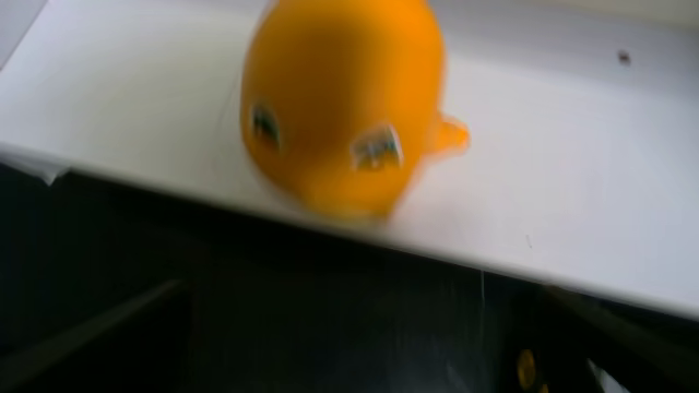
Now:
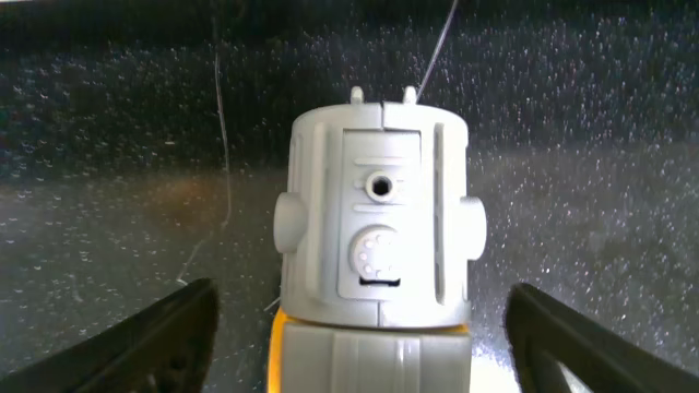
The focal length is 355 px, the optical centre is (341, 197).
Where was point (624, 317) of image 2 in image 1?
out of view
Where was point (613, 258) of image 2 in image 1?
out of view
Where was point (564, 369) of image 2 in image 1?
on the gripper
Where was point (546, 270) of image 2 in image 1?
out of view
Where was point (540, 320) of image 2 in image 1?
on the gripper
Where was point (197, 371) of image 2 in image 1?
on the gripper
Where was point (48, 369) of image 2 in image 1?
on the gripper
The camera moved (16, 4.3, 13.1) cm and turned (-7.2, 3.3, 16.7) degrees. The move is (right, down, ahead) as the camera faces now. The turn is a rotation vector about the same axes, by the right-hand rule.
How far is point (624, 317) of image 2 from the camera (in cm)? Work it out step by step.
Same point in image 1: out of view, so can't triangulate
Estimated depth ≈ 14.0 cm
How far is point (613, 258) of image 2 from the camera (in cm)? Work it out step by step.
Same point in image 1: out of view, so can't triangulate
Estimated depth ≈ 14.6 cm
